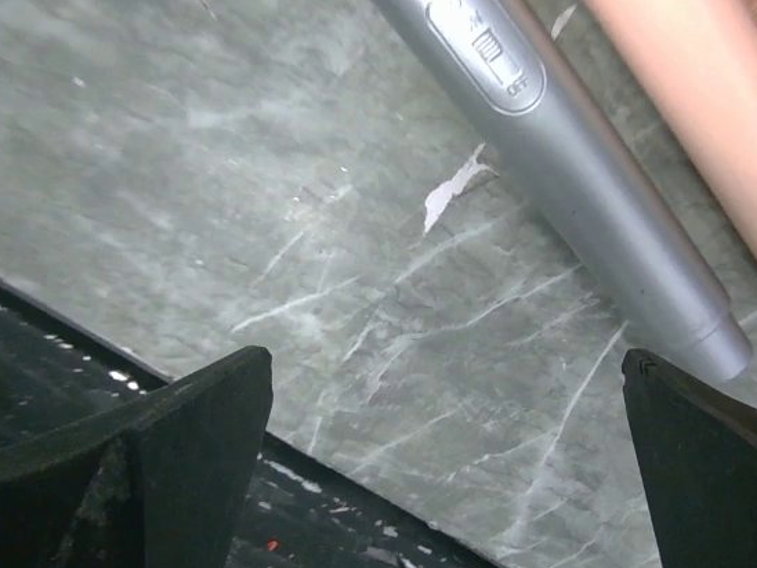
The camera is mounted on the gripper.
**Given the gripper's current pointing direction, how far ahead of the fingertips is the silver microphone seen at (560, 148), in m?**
Estimated 0.057 meters.

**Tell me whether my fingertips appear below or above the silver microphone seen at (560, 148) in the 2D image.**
The fingertips appear below the silver microphone seen at (560, 148) in the 2D image.

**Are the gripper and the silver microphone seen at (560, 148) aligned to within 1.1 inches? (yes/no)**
no

